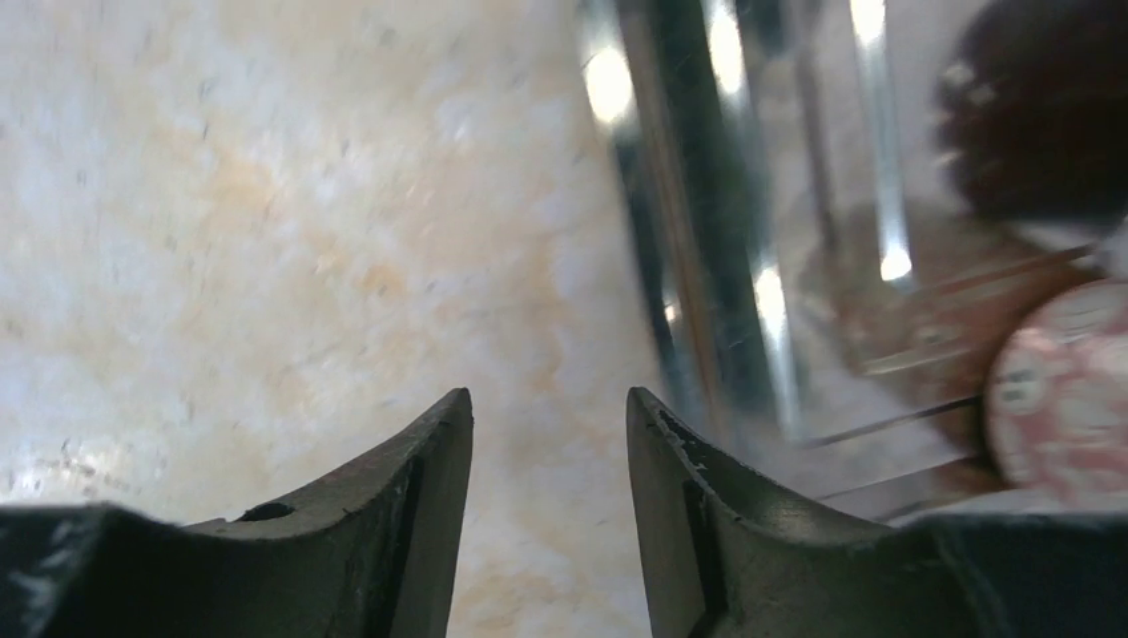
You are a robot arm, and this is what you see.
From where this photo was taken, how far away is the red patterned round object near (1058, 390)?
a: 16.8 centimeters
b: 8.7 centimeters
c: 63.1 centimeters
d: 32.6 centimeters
a
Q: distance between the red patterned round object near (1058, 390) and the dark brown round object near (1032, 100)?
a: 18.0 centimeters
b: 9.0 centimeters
b
